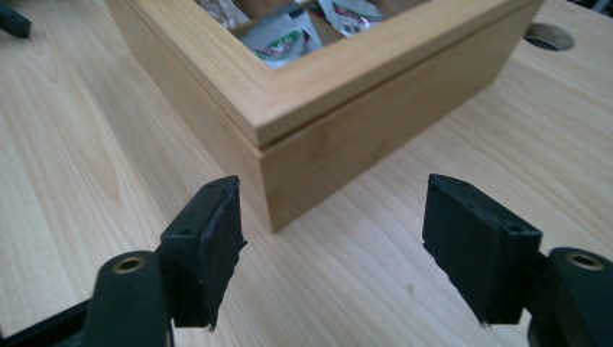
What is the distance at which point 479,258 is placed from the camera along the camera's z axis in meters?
0.075

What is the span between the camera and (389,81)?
0.151 metres

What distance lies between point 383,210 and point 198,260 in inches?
5.79

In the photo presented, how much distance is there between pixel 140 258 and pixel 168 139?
0.177 metres

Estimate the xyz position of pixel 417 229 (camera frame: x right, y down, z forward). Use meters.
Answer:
(0.067, 0.033, 0.188)

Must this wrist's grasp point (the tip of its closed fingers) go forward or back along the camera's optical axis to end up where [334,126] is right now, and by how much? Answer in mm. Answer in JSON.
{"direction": "forward", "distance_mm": 34}

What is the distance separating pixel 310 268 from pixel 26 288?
0.495ft

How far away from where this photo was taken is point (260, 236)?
184 mm

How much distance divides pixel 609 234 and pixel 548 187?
0.039 meters

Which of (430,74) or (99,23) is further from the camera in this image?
(99,23)

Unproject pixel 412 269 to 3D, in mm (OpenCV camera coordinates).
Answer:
(59, 53, 174)

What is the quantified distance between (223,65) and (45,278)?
5.97 inches

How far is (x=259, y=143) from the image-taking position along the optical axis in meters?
0.119

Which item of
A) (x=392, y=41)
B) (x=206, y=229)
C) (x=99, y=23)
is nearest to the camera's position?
(x=206, y=229)

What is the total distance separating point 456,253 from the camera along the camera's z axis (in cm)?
8.5

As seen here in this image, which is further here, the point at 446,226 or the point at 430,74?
the point at 430,74

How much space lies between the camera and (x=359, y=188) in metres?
0.204

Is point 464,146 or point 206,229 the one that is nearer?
point 206,229

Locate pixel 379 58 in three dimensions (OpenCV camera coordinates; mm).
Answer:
(32, -50, 137)

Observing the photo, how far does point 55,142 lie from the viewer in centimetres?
22.3

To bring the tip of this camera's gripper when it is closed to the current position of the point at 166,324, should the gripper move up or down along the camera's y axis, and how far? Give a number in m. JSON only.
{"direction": "down", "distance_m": 0.018}

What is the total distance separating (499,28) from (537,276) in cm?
18.2

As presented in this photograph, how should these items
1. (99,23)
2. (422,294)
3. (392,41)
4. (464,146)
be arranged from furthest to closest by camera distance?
1. (99,23)
2. (464,146)
3. (422,294)
4. (392,41)

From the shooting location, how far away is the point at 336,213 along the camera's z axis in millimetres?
193

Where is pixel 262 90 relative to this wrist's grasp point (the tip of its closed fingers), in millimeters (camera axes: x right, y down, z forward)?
(-26, -39, 11)

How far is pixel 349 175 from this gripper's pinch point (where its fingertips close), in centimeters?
8.9

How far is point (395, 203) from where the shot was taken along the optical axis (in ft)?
0.650
